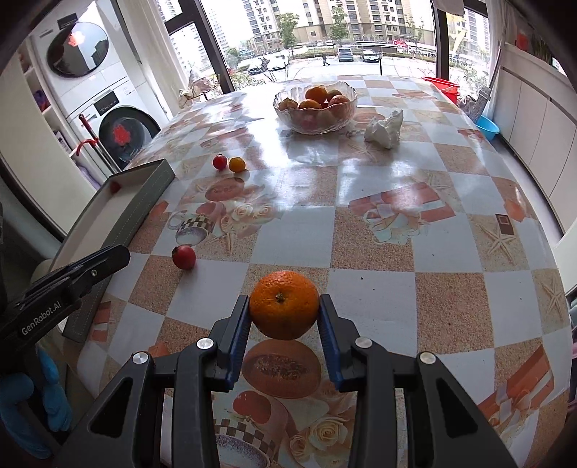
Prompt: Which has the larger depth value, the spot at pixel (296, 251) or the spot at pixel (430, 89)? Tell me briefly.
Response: My answer is the spot at pixel (430, 89).

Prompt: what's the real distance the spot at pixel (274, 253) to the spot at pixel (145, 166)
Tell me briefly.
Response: About 0.295 m apart.

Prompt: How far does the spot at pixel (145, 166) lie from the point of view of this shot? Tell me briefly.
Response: It's about 0.307 m away.

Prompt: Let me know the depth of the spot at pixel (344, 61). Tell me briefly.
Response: Somewhere near 2.689 m.

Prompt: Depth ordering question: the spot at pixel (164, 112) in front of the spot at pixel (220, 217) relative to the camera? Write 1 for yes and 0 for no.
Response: 0

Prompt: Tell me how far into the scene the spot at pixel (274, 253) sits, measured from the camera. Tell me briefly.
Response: That's 0.182 m.

